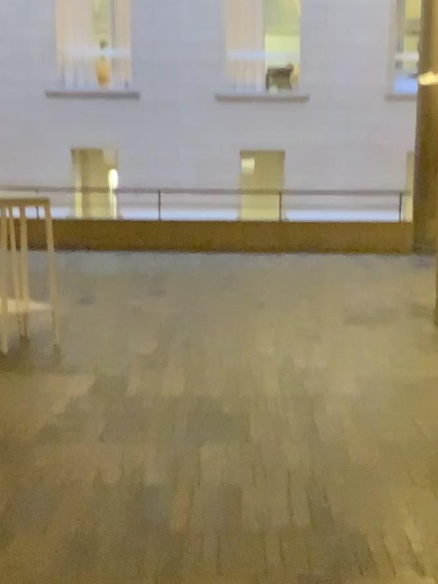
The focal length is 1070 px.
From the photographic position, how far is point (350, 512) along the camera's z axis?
4.62m

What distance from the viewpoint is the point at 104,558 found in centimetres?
412

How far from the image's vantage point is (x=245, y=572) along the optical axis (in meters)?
3.97

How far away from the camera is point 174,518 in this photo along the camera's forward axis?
4.56 m
